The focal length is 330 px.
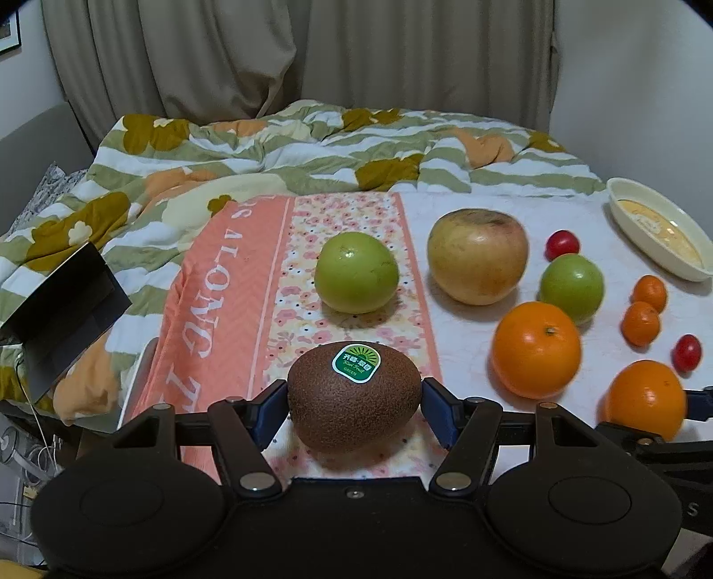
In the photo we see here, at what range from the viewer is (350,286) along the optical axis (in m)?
0.200

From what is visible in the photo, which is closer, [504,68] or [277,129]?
[277,129]

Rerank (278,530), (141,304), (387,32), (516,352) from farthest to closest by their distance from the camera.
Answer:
(387,32) → (141,304) → (516,352) → (278,530)

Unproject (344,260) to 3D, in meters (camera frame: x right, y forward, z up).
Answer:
(-0.007, 0.201, 0.030)

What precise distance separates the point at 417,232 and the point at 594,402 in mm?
204

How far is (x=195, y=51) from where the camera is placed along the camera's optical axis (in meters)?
0.858

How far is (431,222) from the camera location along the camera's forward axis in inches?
11.88

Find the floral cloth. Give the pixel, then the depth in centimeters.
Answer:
(356, 218), 30.7 centimeters

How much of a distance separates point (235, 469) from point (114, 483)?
0.095ft

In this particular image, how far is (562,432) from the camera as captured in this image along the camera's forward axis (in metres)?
0.084

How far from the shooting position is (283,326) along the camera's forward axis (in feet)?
0.738

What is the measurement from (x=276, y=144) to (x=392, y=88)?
71.4 centimetres

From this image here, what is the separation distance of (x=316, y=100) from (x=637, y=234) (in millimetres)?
1290

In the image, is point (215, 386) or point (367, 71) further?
point (367, 71)

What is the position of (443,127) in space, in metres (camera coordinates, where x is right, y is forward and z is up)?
(0.275, 0.919, 0.581)

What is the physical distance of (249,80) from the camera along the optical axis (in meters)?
1.007

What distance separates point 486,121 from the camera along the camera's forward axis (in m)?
1.090

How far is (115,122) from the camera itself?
1003mm
